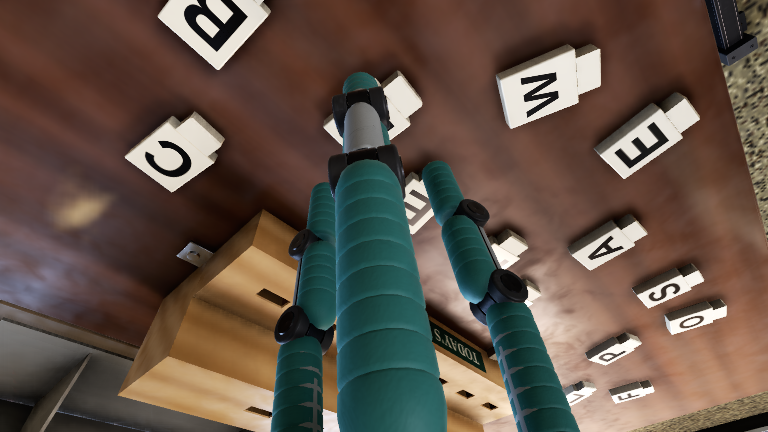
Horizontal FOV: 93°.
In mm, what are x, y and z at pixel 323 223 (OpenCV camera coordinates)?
(-28, 3, 167)

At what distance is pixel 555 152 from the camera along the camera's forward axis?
26.6cm

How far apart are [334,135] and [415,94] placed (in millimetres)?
58

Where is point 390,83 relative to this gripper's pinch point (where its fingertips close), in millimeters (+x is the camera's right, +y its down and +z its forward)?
(7, -56, 41)

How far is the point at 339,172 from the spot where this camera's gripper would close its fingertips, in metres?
0.088

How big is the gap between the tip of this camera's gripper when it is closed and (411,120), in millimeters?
83

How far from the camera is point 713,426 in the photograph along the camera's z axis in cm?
312.9

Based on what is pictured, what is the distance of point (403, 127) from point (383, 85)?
0.096 ft

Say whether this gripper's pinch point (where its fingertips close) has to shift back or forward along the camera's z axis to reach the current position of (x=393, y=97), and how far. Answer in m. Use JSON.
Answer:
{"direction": "forward", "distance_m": 0.047}

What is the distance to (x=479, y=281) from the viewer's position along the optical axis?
13.1cm

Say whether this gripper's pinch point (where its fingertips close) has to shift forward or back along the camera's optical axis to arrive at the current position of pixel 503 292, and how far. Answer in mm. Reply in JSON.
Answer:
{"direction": "back", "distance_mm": 49}

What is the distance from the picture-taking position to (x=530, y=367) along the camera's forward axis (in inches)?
4.22

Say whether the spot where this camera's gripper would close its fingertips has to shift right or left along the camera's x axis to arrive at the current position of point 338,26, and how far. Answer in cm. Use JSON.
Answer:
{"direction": "left", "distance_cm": 2.2}

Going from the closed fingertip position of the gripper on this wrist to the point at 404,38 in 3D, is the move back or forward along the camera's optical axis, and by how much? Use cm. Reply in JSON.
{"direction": "forward", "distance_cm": 3.4}

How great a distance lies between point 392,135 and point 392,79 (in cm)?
3.6

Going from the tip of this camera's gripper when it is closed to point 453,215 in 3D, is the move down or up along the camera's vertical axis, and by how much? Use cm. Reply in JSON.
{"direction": "down", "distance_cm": 2.2}

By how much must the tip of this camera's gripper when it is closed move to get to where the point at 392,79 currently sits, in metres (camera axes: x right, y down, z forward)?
(0.009, -0.059, 0.042)

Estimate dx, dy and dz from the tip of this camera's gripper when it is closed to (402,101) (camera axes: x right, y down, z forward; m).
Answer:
(0.015, -0.048, 0.049)

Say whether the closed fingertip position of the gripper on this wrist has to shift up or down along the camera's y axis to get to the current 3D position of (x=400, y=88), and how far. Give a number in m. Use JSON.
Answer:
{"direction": "up", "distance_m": 0.054}

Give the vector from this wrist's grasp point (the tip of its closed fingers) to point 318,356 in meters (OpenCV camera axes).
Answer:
(-0.020, 0.072, -0.046)
